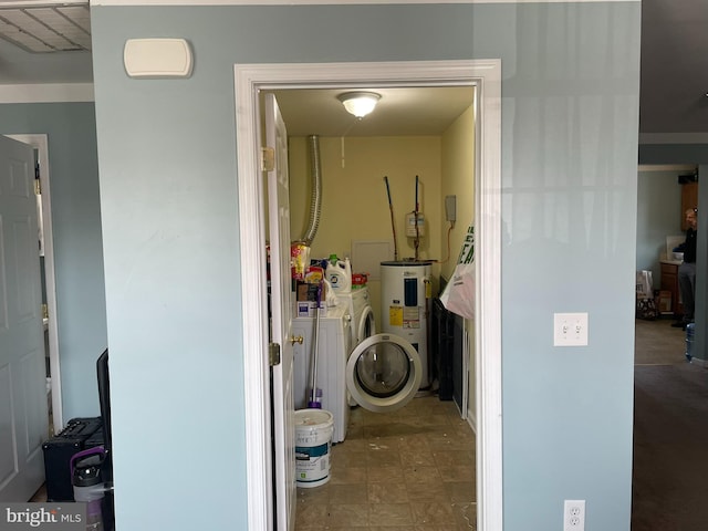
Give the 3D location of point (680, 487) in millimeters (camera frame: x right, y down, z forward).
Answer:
(1816, 1232, 2934)

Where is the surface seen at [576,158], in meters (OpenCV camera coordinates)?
(0.77, -0.37, 1.82)

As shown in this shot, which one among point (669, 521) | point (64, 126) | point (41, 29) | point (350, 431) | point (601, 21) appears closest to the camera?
point (601, 21)

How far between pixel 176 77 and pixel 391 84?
725mm

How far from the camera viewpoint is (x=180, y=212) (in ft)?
5.97

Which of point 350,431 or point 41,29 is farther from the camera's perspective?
point 350,431

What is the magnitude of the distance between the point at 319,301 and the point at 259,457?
5.46ft

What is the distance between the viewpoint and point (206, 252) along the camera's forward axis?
183 cm

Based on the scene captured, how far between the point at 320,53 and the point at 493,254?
0.91 metres

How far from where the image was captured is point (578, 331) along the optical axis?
1.86 m

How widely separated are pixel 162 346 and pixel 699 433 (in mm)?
3724

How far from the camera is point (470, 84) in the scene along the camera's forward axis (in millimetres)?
1817

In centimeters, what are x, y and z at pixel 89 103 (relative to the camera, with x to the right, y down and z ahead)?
(-154, -94, 307)

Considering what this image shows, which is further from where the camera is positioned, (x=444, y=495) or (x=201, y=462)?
(x=444, y=495)

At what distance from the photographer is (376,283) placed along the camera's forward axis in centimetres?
524

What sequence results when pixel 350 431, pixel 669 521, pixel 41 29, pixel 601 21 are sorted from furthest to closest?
pixel 350 431 → pixel 669 521 → pixel 41 29 → pixel 601 21

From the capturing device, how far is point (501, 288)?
185 cm

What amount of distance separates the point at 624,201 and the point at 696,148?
384 centimetres

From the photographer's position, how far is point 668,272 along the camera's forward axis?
805 cm

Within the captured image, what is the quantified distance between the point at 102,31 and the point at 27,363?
2.00 m

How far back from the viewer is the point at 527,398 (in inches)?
74.0

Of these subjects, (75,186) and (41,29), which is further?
(75,186)

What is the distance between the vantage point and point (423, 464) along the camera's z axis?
323cm
